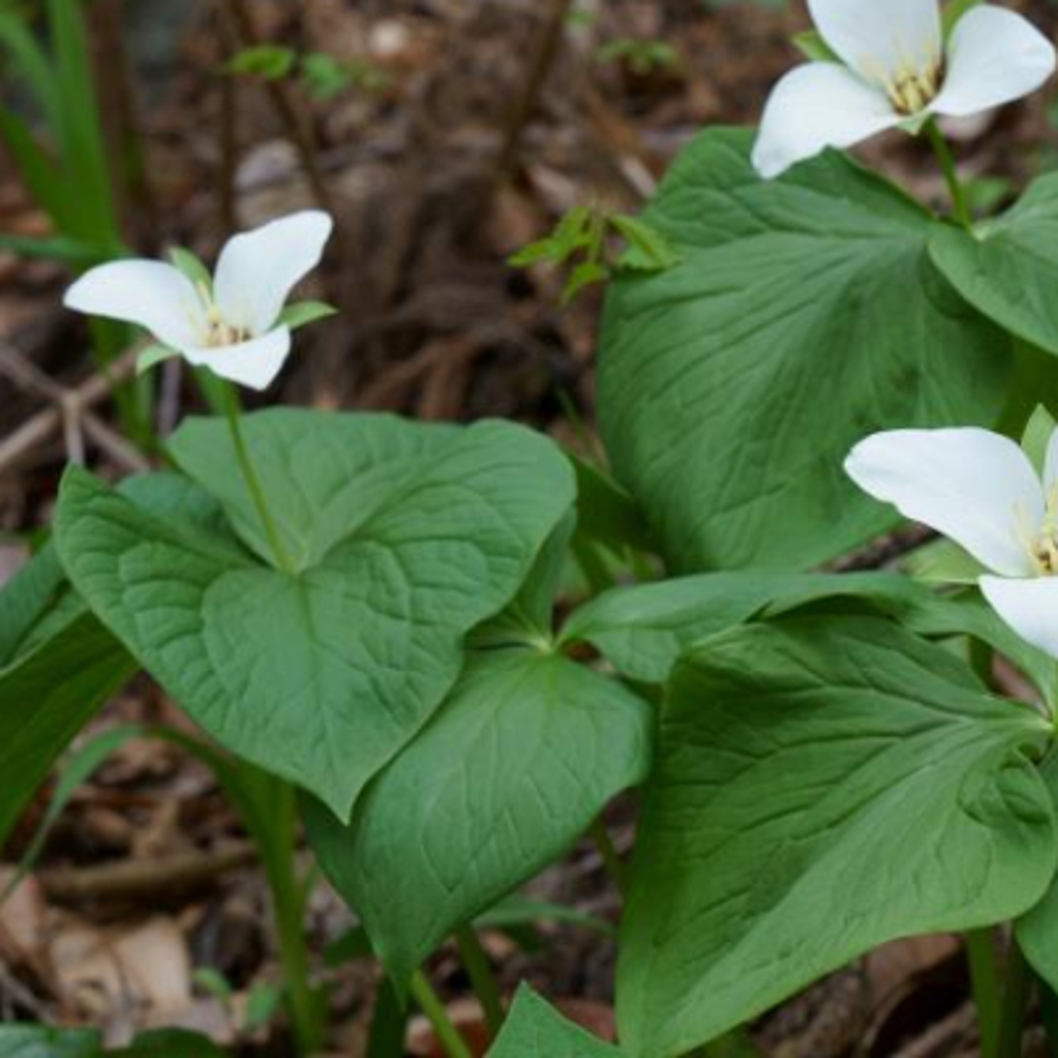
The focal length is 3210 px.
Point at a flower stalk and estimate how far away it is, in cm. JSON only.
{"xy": [246, 461], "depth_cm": 57.0}
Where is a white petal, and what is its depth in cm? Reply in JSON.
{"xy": [956, 488], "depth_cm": 51.6}
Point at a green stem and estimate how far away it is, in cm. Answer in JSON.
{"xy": [290, 917], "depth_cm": 66.7}
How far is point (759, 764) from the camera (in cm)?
54.1
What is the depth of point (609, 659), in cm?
56.2
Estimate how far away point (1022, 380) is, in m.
0.606
